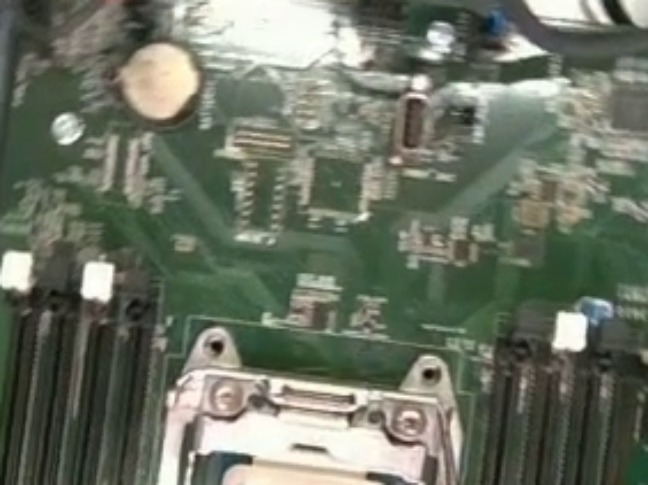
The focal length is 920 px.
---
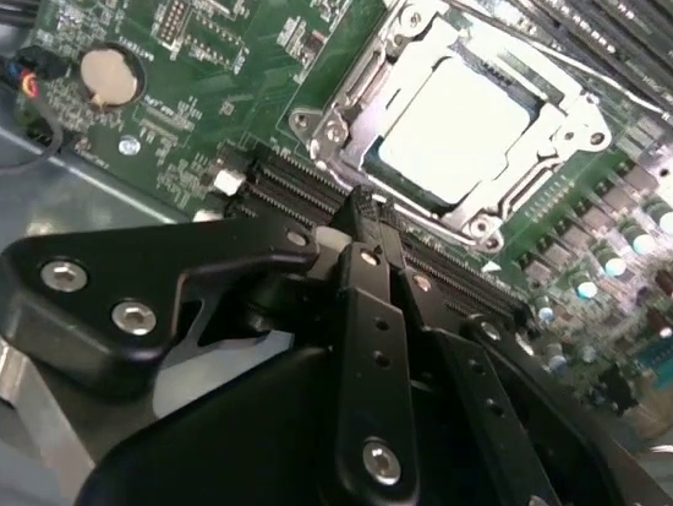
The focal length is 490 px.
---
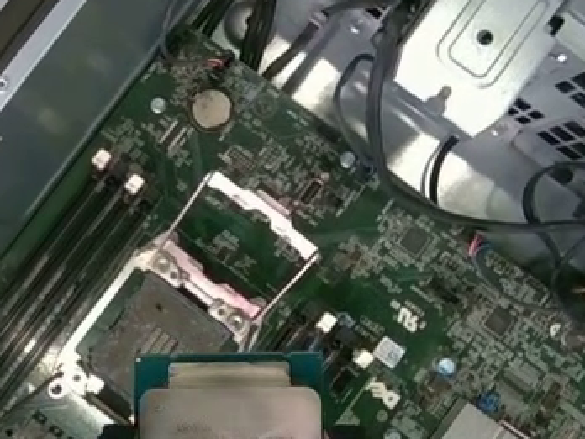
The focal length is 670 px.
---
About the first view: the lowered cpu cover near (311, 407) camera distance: 9 inches
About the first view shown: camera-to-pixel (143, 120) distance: 9 inches
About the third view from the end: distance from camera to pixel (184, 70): 9 inches
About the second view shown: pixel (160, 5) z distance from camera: 6 inches
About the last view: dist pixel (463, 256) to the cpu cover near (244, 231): 4 inches
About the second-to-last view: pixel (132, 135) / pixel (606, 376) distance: 10 inches
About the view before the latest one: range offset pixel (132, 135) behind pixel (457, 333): 3 inches
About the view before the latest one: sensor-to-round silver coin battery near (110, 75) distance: 7 inches
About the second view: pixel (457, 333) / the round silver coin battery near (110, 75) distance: 6 inches
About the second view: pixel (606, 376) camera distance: 10 inches
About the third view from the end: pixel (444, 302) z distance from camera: 9 inches
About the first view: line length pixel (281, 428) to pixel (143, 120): 3 inches
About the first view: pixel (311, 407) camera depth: 9 inches
